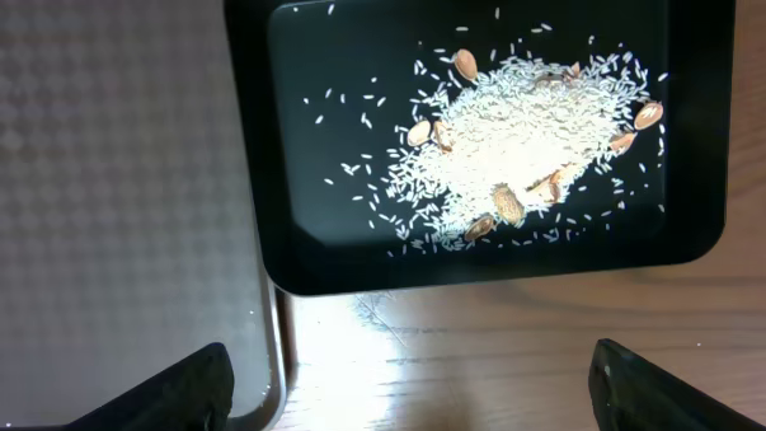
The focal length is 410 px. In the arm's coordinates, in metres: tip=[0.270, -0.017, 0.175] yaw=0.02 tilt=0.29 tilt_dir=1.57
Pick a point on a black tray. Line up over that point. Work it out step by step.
Black tray: at (306, 51)
Where the gripper would land: (402, 239)
Error right in the picture ≈ -0.061 m
Error up in the picture ≈ 0.120 m
Picture right, in the arm's axes = (cos(yaw), sin(yaw)) = (cos(0.02), sin(0.02)) = (1.000, 0.020)
Picture up, in the arm's axes = (-sin(yaw), cos(yaw)) = (-0.020, 1.000)
Move = error right × picture right + error up × picture up = -0.061 × (1.000, 0.020) + 0.120 × (-0.020, 1.000) = (-0.063, 0.119) m
New position = tip + move = (0.270, -0.017) + (-0.063, 0.119) = (0.207, 0.102) m
Length of the move = √((-0.063)² + 0.119²) = 0.135 m
Already lined up (within 0.02 m)? 0.135 ≥ 0.02, so no
